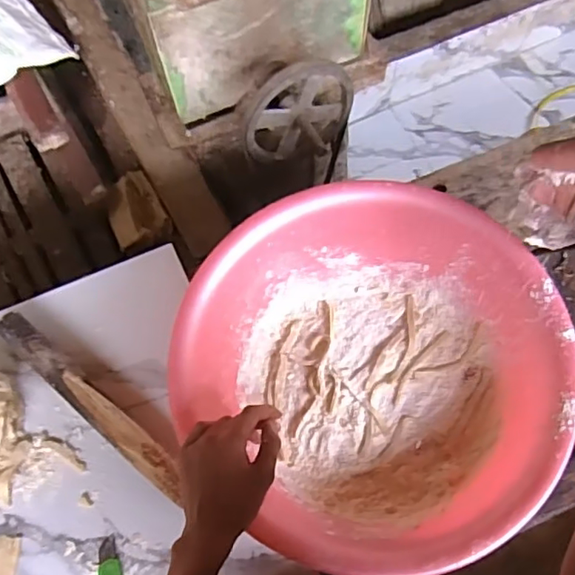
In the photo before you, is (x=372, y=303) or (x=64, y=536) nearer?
(x=64, y=536)

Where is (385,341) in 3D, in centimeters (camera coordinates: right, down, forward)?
(12.3, 7.1, 68.0)

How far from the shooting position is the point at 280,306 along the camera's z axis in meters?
0.694

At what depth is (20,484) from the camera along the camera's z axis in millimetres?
630

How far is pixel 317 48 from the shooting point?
103.6cm

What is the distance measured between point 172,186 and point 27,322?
1.476 ft

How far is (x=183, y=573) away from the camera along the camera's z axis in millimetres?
442

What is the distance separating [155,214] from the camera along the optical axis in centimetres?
120.3

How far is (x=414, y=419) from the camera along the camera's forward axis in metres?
0.640

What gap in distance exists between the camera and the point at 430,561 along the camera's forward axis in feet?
1.588

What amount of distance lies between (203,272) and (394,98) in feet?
4.565

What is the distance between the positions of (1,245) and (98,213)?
0.198 meters

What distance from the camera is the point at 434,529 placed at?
1.741 feet

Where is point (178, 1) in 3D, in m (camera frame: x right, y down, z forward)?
(-0.135, -0.362, 0.847)

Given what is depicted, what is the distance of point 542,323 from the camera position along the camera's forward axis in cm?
57.7

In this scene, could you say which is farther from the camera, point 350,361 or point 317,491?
point 350,361

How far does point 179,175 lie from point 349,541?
74.2 cm

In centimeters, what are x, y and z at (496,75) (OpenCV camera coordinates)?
(65.7, -63.3, 182.4)

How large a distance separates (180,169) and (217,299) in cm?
50.4

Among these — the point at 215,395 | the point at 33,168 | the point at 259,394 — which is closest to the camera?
the point at 215,395

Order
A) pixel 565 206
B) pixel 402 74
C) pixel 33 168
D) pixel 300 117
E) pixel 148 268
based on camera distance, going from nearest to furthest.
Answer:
1. pixel 565 206
2. pixel 148 268
3. pixel 300 117
4. pixel 33 168
5. pixel 402 74

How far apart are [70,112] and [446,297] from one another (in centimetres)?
95.8
